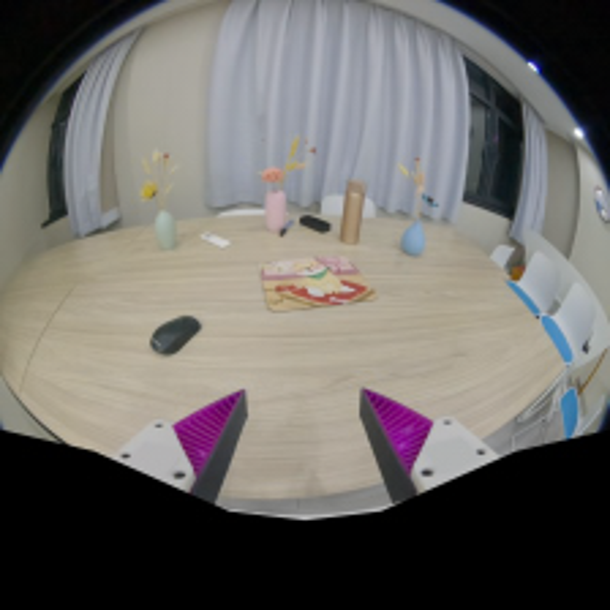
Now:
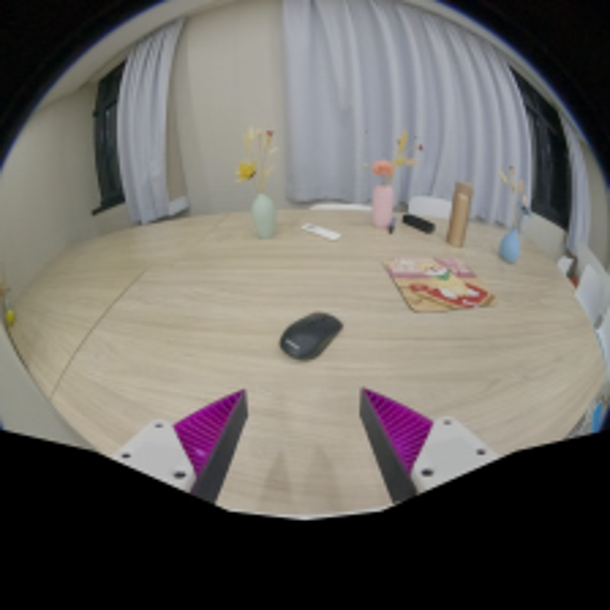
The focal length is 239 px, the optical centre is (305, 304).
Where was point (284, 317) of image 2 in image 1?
[160, 321]
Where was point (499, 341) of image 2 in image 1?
[364, 336]
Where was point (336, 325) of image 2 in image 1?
[195, 326]
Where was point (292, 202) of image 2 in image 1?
[209, 209]
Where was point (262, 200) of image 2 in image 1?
[163, 216]
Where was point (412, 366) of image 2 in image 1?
[253, 360]
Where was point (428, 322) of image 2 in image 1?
[283, 320]
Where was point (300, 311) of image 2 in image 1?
[174, 315]
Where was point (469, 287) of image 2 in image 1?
[345, 284]
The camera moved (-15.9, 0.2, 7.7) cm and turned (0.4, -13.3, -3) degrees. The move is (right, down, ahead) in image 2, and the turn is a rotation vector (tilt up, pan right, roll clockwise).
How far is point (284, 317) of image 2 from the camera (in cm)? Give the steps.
In image 1: (160, 321)
Lens distortion: too large to triangulate
Estimated depth ≈ 41.7 cm
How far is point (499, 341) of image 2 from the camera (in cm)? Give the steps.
In image 1: (364, 336)
Lens distortion: too large to triangulate
Estimated depth ≈ 33.4 cm
